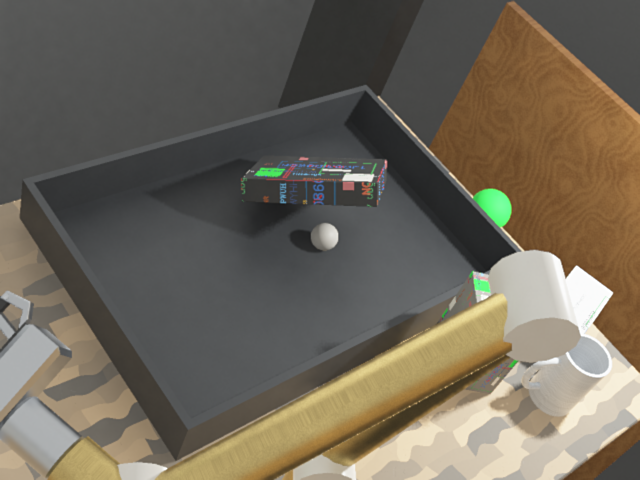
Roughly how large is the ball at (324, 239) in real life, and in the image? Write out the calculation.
Physical size ≈ 3.7 cm
Edge pixels: (324, 223), (324, 249)
Size in the image = 249 − 223 = 26 px
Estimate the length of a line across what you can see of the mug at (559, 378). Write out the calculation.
Physical size ≈ 12.3 cm
Edge pixels: (535, 404), (597, 341)
Size in the image = √((597 − 535)² + (404 − 341)²) = 88 px
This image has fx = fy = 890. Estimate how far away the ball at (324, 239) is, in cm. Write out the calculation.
Distance = focal length × physical size ÷ size in the image = 890 × 3.7 ÷ 26 = 126.7 cm
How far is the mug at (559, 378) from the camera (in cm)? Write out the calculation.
Distance = focal length × physical size ÷ size in the image = 890 × 12.3 ÷ 88 = 124.4 cm
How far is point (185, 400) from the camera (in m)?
1.08
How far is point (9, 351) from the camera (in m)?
0.67
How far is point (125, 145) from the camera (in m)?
2.64
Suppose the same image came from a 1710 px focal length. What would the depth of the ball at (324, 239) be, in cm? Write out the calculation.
Distance = focal length × physical size ÷ size in the image = 1710 × 3.7 ÷ 26 = 243.3 cm
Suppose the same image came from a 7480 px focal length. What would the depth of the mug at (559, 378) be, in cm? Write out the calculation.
Distance = focal length × physical size ÷ size in the image = 7480 × 12.3 ÷ 88 = 1045.5 cm
